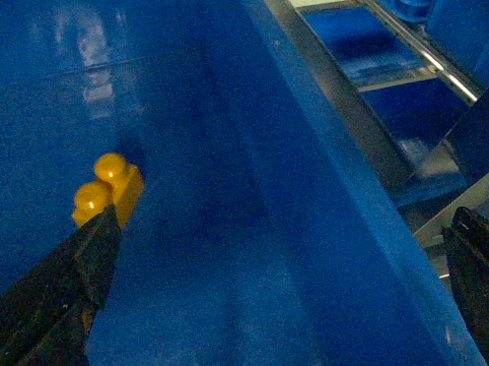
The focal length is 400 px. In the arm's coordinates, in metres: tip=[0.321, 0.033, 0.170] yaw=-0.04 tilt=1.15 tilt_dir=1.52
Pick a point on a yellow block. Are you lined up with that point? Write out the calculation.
Yellow block: at (106, 186)
Going straight down, the gripper lands at: (260, 352)
Gap right in the picture ≈ -0.124 m
Gap up in the picture ≈ 0.123 m
Picture right, in the arm's axes = (cos(yaw), sin(yaw)) = (cos(-0.04), sin(-0.04)) = (0.999, -0.040)
Picture up, in the arm's axes = (-sin(yaw), cos(yaw)) = (0.040, 0.999)
Move = gap right · picture right + gap up · picture up = -0.124 · (0.999, -0.040) + 0.123 · (0.040, 0.999) = (-0.119, 0.128) m
Target = tip + move = (0.321, 0.033) + (-0.119, 0.128) = (0.202, 0.161) m
Distance to move = √((-0.119)² + 0.128²) = 0.175 m
Lined up (within 0.02 m)? 0.175 ≥ 0.02, so no
